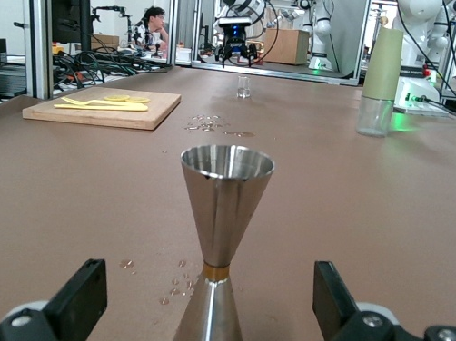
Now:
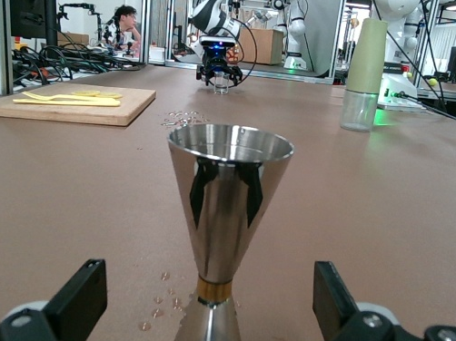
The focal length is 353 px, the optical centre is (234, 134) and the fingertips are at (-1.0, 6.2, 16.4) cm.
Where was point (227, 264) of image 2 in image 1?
[224, 253]
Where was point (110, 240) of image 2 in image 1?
[138, 233]
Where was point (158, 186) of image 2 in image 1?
[179, 187]
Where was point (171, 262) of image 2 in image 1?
[187, 252]
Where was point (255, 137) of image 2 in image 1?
[248, 155]
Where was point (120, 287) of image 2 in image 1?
[145, 271]
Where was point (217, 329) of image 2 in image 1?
[217, 302]
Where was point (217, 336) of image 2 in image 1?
[217, 307]
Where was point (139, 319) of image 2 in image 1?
[160, 296]
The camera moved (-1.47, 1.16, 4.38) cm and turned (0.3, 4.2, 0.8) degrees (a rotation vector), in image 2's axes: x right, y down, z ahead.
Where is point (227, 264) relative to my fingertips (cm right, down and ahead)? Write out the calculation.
In image 1: (224, 253)
Lens distortion: small
Without the rotation = (224, 253) rotated by (-0.3, -4.2, -0.8) degrees = (200, 256)
Parallax in x = 200 - 227 = -27 px
Pixels from centre = 200 - 234 = -34 px
Depth = (focal length * move right - pixels from centre * move ahead) / parallax = (353 * (-1.47) - (-34) * 4.38) / (-27) = (-518.91 - (-148.92)) / (-27) = -369.99 / (-27) = 13.7 cm
Right of the camera = (x - centre x) * depth / focal length = (227 - 234) * 13.7 / 353 = -0.3 cm
Down from the camera = (y - centre y) * depth / focal length = (264 - 134) * 13.7 / 353 = 5.0 cm
From the fingertips = (right, down, depth) - fingertips = (-0.3, 5.0, 13.7) - (-1.0, 6.2, 16.4) = (0.7, -1.2, -2.7) cm
Would closing now pinch that exact spot? maybe
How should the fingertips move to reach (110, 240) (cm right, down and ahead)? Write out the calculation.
In image 1: (138, 233)
Lens distortion: small
Without the rotation = (138, 233) rotated by (-0.3, -4.2, -0.8) degrees = (111, 239)
Parallax in x = 111 - 110 = 1 px, too small to triangulate
Depth by eye ≈ 26.1 cm
Right of the camera = (x - centre x) * depth / focal length = (110 - 234) * 26.1 / 353 = -9.2 cm
Down from the camera = (y - centre y) * depth / focal length = (240 - 134) * 26.1 / 353 = 7.8 cm
From the fingertips = (right, down, depth) - fingertips = (-9.2, 7.8, 26.1) - (-1.0, 6.2, 16.4) = (-8.2, 1.6, 9.7) cm
Would closing now pinch that exact spot? no
